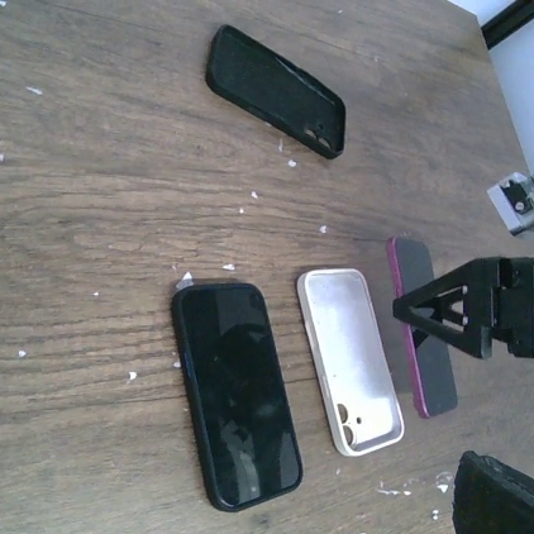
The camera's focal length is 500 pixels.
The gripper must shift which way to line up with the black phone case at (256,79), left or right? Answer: My answer: right.
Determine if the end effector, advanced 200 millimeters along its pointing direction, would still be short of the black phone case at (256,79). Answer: yes
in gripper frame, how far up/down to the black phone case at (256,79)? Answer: Go 72 millimeters up.
